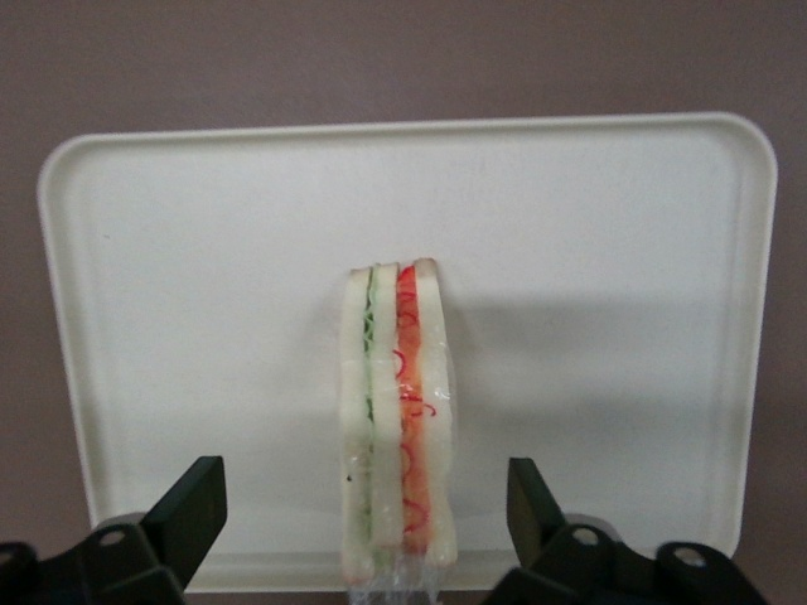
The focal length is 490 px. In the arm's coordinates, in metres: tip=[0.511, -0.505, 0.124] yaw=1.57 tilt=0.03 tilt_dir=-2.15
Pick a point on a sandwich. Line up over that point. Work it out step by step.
Sandwich: at (399, 417)
Going straight down, the gripper lands at: (381, 408)
Gap right in the picture ≈ 0.008 m
Gap up in the picture ≈ -0.004 m
Picture right, in the arm's axes = (cos(yaw), sin(yaw)) = (cos(1.57), sin(1.57)) = (0.001, 1.000)
Picture up, in the arm's axes = (-sin(yaw), cos(yaw)) = (-1.000, 0.001)
Move = gap right × picture right + gap up × picture up = 0.008 × (0.001, 1.000) + (-0.004) × (-1.000, 0.001) = (0.004, 0.008) m
Goal = tip + move = (0.511, -0.505) + (0.004, 0.008) = (0.515, -0.497) m
Distance to move = √(0.004² + 0.008²) = 0.009 m
Lined up to begin with (within 0.02 m)? 0.009 < 0.02, so yes
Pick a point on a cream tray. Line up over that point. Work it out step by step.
Cream tray: at (189, 265)
Going straight down, the gripper lands at: (381, 408)
Gap right in the picture ≈ -0.108 m
Gap up in the picture ≈ 0.061 m
Picture right, in the arm's axes = (cos(yaw), sin(yaw)) = (cos(1.57), sin(1.57)) = (0.001, 1.000)
Picture up, in the arm's axes = (-sin(yaw), cos(yaw)) = (-1.000, 0.001)
Move = gap right × picture right + gap up × picture up = -0.108 × (0.001, 1.000) + 0.061 × (-1.000, 0.001) = (-0.061, -0.108) m
Goal = tip + move = (0.511, -0.505) + (-0.061, -0.108) = (0.450, -0.613) m
Distance to move = √((-0.061)² + (-0.108)²) = 0.124 m
Lined up to begin with (within 0.02 m)? 0.124 ≥ 0.02, so no
